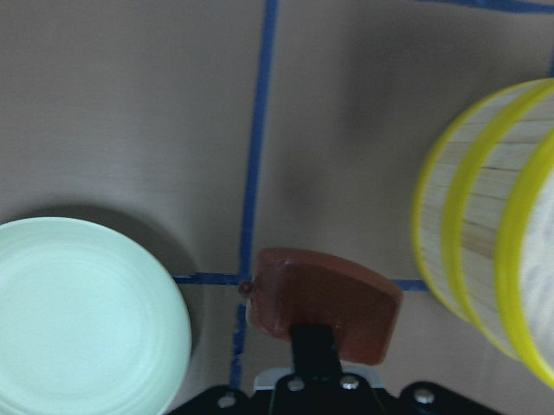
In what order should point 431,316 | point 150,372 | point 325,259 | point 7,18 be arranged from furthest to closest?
1. point 431,316
2. point 150,372
3. point 7,18
4. point 325,259

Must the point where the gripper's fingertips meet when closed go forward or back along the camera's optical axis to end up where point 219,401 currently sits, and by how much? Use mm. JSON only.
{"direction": "back", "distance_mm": 56}

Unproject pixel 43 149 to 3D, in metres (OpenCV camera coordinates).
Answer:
(-0.182, -0.046, 0.309)

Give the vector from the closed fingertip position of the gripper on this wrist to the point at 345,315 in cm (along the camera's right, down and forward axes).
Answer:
(1.4, -1.5, 0.0)

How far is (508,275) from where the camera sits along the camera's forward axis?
0.244 m

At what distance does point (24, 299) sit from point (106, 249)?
0.261 ft

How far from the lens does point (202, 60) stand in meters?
0.311

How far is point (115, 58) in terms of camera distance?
304 mm

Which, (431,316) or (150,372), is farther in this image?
(431,316)

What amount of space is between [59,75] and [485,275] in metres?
0.334

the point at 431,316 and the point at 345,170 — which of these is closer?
the point at 345,170

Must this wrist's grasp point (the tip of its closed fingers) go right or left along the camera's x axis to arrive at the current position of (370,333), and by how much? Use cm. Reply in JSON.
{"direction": "right", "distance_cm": 2.4}

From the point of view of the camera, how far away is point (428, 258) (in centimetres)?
33.3

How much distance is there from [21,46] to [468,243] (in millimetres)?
351

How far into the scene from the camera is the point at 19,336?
0.327 metres

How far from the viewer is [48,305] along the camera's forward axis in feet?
1.068

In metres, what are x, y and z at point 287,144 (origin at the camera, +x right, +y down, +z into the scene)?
(0.007, -0.053, 0.330)

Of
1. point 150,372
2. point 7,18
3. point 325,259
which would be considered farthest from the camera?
point 150,372

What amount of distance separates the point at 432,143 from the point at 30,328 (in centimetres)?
36.8

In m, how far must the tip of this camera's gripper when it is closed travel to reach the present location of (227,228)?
0.189

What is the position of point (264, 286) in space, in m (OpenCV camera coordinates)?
(-0.006, 0.031, 0.161)

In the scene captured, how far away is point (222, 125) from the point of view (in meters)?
0.321

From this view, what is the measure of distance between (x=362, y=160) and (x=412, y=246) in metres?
0.091

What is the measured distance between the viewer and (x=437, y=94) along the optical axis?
1.104 ft

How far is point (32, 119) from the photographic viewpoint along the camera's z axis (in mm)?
305

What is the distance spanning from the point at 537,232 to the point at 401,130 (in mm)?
130

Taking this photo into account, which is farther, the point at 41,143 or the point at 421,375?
the point at 421,375
